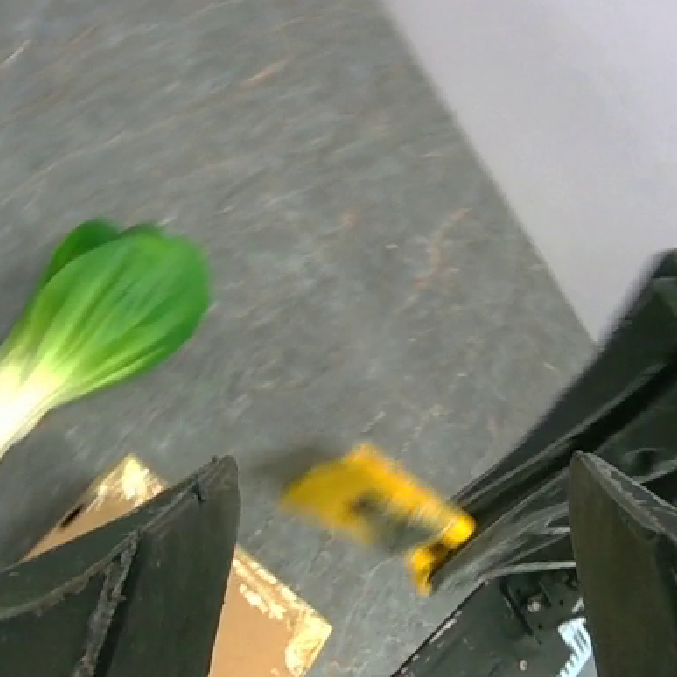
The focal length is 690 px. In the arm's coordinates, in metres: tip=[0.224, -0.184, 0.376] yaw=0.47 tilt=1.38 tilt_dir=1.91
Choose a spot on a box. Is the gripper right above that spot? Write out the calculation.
Box: at (270, 634)
Going straight down, the gripper lands at: (67, 637)
Error right in the picture: about 0.112 m
Error up in the picture: about 0.005 m
Picture right, in the arm's axes = (cos(yaw), sin(yaw)) = (cos(0.47), sin(0.47)) = (0.892, 0.453)
Picture up, in the arm's axes = (-sin(yaw), cos(yaw)) = (-0.453, 0.892)
Move = error right * picture right + error up * picture up = 0.112 * (0.892, 0.453) + 0.005 * (-0.453, 0.892) = (0.098, 0.055) m
Goal = tip + move = (0.224, -0.184) + (0.098, 0.055) = (0.322, -0.129) m
Distance to move = sqrt(0.098^2 + 0.055^2) = 0.112 m
Lined up (within 0.02 m)? 0.112 >= 0.02, so no
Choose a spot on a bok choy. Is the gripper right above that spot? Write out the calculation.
Bok choy: at (123, 296)
Going straight down, the gripper lands at: (67, 637)
Error right in the picture: about -0.019 m, ignoring height (the point only appears right of the landing spot because of the viewpoint)
Error up in the picture: about 0.203 m
Picture right, in the arm's axes = (cos(yaw), sin(yaw)) = (cos(0.47), sin(0.47)) = (0.892, 0.453)
Picture up, in the arm's axes = (-sin(yaw), cos(yaw)) = (-0.453, 0.892)
Move = error right * picture right + error up * picture up = -0.019 * (0.892, 0.453) + 0.203 * (-0.453, 0.892) = (-0.109, 0.172) m
Goal = tip + move = (0.224, -0.184) + (-0.109, 0.172) = (0.115, -0.012) m
Distance to move = sqrt((-0.109)^2 + 0.172^2) = 0.204 m
Lined up (within 0.02 m)? 0.204 >= 0.02, so no
